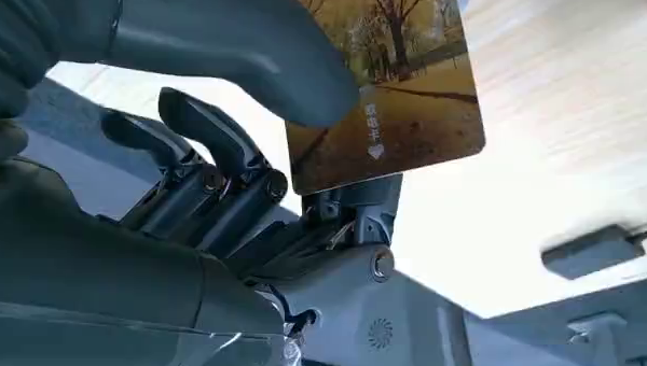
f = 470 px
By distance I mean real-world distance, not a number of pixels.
How long would a straight line from the spot at (540, 9) to the spot at (320, 211) be?
Answer: 14.8 cm.
The spot at (581, 219) and the spot at (574, 50): distance?
Answer: 18.9 cm.
Which is closer: the spot at (574, 50), the spot at (583, 148)?
Answer: The spot at (574, 50).
What is the distance between the camera and the spot at (487, 228)?
Answer: 37.4 cm.
